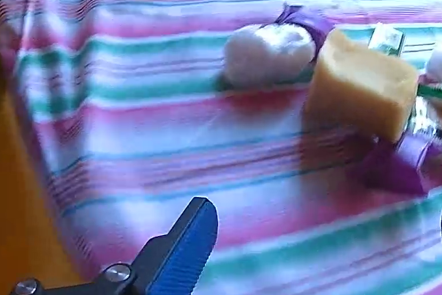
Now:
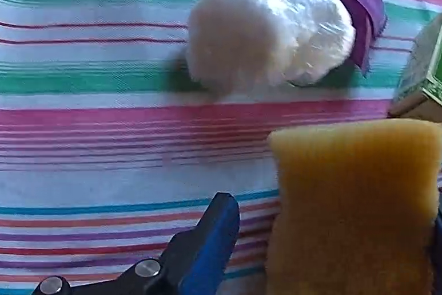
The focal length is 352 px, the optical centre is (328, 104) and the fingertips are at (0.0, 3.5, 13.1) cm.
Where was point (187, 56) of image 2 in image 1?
[224, 71]
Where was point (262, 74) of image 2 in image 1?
[268, 76]
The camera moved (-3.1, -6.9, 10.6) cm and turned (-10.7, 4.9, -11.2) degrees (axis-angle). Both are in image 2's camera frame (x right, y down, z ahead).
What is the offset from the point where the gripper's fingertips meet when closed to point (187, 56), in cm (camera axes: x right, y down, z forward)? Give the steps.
Same point in image 1: (224, 71)
Lens distortion: noticeable, but triangulation still works here
Corrected for the turn = (224, 71) rotated by (10.7, -4.9, 11.2) degrees = (201, -23)
Parallax in y = -23 - 56 = -79 px
Pixels from centre = -23 - 104 = -127 px
Depth = (focal length × move down - pixels from centre × move ahead) / parallax = (352 × (-6.9) - (-127) × 10.6) / (-79) = (-2428.8 - (-1346.2)) / (-79) = -1082.6 / (-79) = 13.7 cm
Right of the camera ≈ -5.9 cm
Down from the camera ≈ -2.0 cm
Offset = (right, down, depth) - fingertips = (-5.9, -2.0, 13.7) - (0.0, 3.5, 13.1) = (-5.9, -5.5, 0.6) cm
Would closing now pinch that exact spot? no
